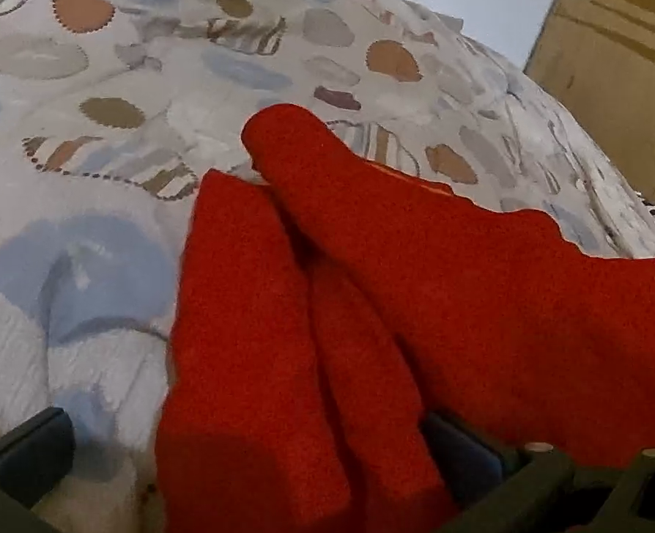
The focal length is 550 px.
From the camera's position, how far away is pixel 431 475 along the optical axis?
12.5cm

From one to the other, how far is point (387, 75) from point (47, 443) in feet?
1.520

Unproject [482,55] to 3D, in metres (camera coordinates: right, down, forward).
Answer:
(0.231, -0.302, 0.725)

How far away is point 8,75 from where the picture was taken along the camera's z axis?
26.3 centimetres

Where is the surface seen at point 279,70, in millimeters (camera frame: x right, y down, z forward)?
(-36, -160, 425)

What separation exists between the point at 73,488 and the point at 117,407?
28mm

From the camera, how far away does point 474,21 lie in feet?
4.744

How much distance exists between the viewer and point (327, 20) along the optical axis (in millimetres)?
510

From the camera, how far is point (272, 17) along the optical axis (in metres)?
0.485

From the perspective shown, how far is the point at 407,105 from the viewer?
17.90 inches

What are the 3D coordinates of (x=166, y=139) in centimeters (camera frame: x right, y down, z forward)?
(-8.7, -7.0, 28.4)

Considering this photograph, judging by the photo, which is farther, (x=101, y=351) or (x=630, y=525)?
(x=101, y=351)

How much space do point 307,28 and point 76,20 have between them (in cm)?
22.9

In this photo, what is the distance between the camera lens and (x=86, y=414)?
131mm

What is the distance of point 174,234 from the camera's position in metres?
0.197

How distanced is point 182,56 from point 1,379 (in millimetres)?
320

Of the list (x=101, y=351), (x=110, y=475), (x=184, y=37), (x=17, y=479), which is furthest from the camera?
(x=184, y=37)

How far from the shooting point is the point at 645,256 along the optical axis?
478mm

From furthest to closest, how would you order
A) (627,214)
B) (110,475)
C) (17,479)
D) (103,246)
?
(627,214)
(103,246)
(110,475)
(17,479)

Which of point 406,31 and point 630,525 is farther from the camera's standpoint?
point 406,31

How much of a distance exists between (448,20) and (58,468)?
1.338 m

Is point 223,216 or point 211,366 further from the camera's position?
point 223,216
